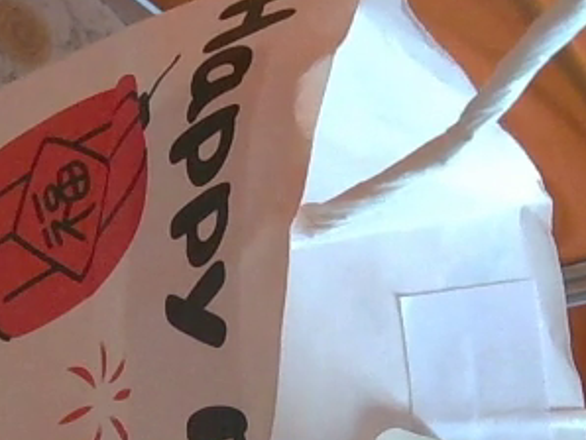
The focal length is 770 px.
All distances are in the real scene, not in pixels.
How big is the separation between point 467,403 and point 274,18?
0.414 ft

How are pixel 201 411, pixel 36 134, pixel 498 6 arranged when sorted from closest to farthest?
pixel 201 411
pixel 36 134
pixel 498 6

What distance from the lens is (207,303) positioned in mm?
119

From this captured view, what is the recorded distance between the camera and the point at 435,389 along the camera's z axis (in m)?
0.214

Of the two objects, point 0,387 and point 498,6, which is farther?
point 498,6

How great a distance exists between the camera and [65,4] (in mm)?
458

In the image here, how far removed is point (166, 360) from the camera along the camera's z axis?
0.398 ft

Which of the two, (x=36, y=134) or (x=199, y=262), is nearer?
(x=199, y=262)

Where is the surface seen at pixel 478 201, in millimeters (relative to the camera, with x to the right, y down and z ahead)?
(49, -4, 210)

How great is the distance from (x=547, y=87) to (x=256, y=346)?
57.2 cm

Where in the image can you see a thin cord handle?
(524, 59)

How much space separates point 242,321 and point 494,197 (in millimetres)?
115

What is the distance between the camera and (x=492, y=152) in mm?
197

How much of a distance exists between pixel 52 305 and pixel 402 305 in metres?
0.103

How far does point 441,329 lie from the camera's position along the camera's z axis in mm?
214

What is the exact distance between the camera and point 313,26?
0.435ft

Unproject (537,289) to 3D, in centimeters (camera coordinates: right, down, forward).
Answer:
(6.6, 1.9, 21.4)

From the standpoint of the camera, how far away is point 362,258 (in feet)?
0.683
